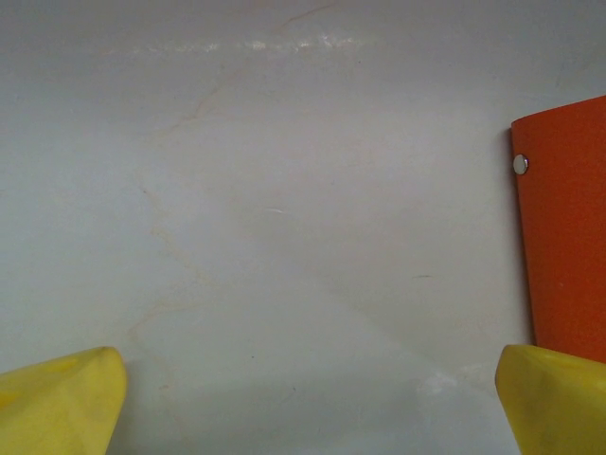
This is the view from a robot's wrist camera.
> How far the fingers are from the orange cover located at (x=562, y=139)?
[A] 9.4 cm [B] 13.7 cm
[A] 9.4 cm
